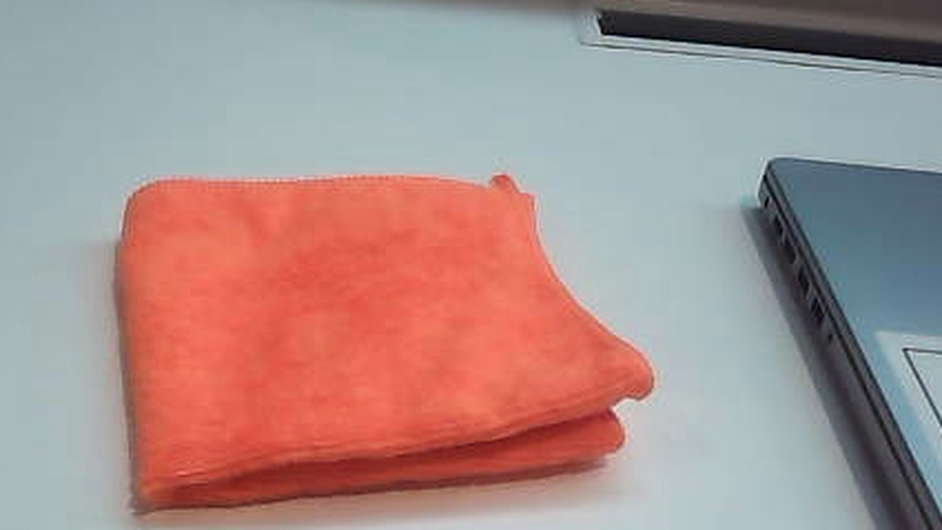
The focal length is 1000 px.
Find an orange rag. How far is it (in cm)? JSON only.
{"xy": [338, 333], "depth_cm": 31.6}
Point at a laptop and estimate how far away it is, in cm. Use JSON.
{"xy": [923, 276], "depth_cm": 36.7}
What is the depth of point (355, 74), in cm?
53.5
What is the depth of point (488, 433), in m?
0.28
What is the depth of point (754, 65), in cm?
58.8
